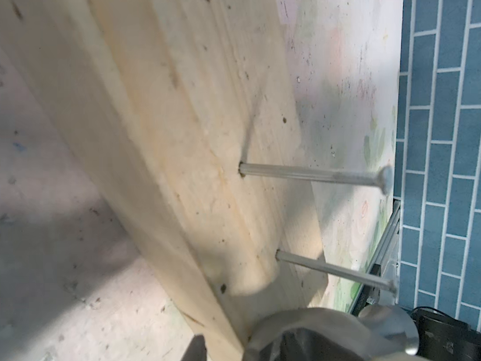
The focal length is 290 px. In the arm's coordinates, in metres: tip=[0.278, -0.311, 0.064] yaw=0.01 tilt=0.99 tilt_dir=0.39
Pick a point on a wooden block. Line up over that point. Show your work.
Wooden block: pixel (155, 73)
Going straight down, the gripper lands at: (197, 315)
Gap right in the image ~ -0.022 m
Gap up in the image ~ 0.076 m
Image right, in the arm's axes = (cos(yaw), sin(yaw)) = (cos(0.01), sin(0.01)) = (1.000, 0.010)
Image up, in the arm's axes = (-sin(yaw), cos(yaw)) = (-0.010, 1.000)
Move = gap right * image right + gap up * image up = -0.022 * (1.000, 0.010) + 0.076 * (-0.010, 1.000) = (-0.023, 0.076) m
Target = tip + move = (0.278, -0.311) + (-0.023, 0.076) = (0.255, -0.235) m
Length of the move = sqrt((-0.023)**2 + 0.076**2) = 0.079 m
Lined up to begin with (within 0.02 m)? 0.079 >= 0.02, so no
